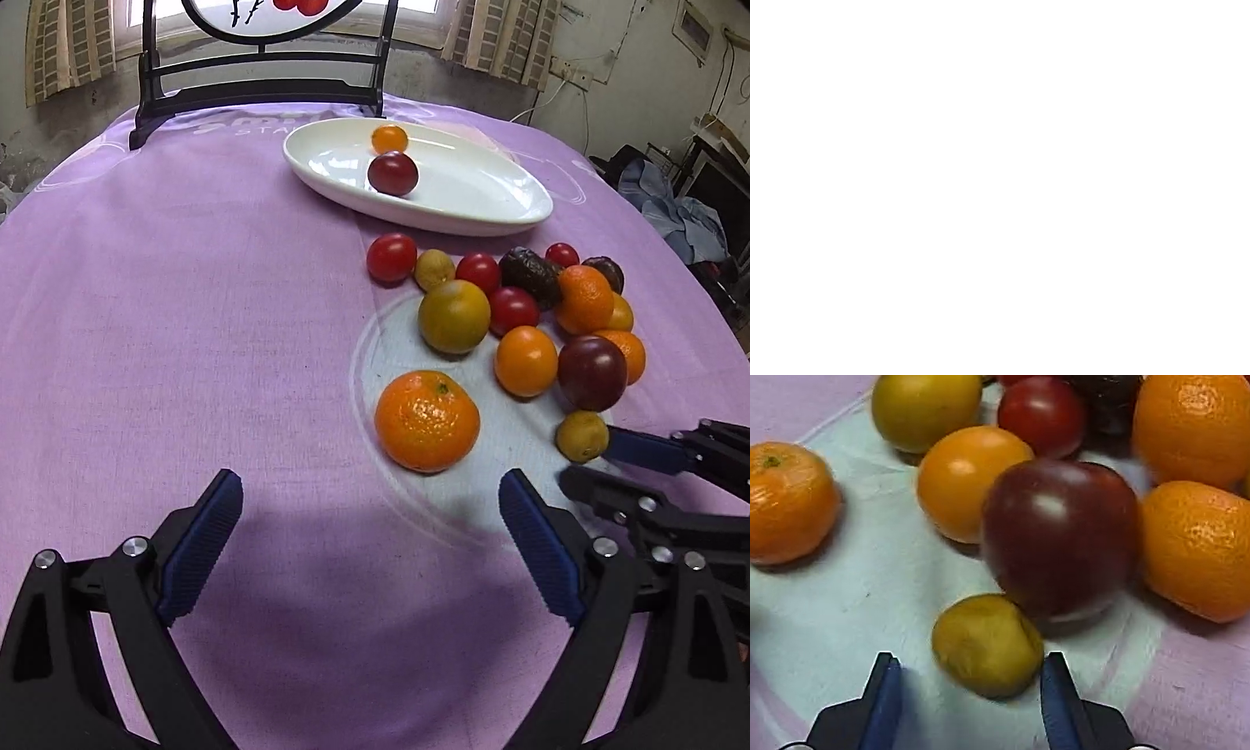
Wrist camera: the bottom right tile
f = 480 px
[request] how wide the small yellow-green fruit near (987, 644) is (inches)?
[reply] 1.1
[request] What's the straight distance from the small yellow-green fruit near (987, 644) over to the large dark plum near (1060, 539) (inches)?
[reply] 1.2
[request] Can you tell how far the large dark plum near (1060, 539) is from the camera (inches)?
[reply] 4.1
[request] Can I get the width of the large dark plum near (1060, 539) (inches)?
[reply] 1.5
